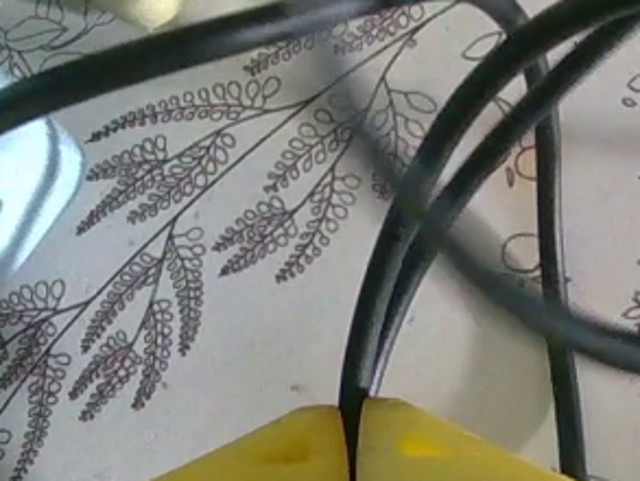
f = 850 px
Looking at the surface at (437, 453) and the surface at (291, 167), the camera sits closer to the surface at (437, 453).
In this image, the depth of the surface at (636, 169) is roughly 4.6 in.
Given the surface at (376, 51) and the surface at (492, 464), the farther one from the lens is the surface at (376, 51).
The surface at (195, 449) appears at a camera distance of 4.6 in.
